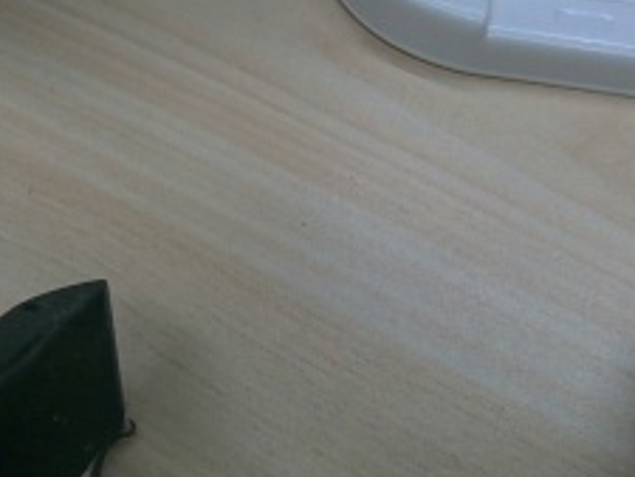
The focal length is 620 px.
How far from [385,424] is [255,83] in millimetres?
76

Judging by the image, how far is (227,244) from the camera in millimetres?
113

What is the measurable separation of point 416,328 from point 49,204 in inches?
2.85

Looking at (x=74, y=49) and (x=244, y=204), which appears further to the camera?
(x=74, y=49)

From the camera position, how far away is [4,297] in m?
0.11

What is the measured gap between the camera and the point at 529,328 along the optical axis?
0.10 m

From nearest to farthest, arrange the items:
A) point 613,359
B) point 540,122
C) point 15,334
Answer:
1. point 15,334
2. point 613,359
3. point 540,122

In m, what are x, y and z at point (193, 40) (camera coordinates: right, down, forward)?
(-0.027, -0.043, 0.139)

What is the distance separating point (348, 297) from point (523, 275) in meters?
0.03

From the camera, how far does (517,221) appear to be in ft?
0.37

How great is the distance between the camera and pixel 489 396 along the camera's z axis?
96mm

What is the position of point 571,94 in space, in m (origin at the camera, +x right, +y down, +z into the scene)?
(0.053, -0.030, 0.126)

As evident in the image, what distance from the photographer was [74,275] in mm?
111

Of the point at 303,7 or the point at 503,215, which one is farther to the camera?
the point at 303,7

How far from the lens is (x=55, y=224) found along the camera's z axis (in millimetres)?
117

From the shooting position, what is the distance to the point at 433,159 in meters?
0.12

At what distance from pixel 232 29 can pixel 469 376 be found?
9.2cm

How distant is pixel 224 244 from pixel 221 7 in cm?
6.2

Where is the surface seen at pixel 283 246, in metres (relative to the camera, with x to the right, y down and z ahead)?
(-0.006, 0.002, 0.112)

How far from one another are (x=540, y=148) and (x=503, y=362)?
4.6 centimetres

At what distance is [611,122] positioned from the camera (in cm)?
12.2

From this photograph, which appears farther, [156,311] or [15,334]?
[156,311]

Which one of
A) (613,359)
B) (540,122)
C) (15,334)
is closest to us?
(15,334)
